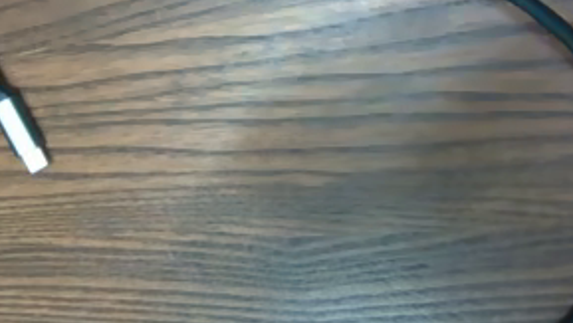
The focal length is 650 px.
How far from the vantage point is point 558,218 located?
0.655 ft

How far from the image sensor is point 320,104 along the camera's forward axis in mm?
205

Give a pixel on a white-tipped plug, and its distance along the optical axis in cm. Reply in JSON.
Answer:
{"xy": [16, 133], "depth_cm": 22.5}

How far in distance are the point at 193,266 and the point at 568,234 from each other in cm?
11.7

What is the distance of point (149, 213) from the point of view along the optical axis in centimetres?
22.5

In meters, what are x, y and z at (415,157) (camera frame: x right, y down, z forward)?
(0.037, -0.001, 0.204)

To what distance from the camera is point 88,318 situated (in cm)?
24.1

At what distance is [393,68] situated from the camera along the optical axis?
0.199 m

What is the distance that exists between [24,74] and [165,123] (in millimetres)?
56

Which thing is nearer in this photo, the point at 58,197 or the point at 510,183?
the point at 510,183

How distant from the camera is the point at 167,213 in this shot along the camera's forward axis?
0.735ft

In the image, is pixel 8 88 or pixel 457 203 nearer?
pixel 457 203

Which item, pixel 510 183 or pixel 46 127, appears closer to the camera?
pixel 510 183

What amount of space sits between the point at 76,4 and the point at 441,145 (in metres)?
0.125

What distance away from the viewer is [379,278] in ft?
0.702

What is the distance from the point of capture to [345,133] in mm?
206

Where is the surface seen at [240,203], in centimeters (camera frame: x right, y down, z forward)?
(-1.6, 1.4, 21.8)

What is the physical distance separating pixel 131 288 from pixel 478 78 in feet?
0.447
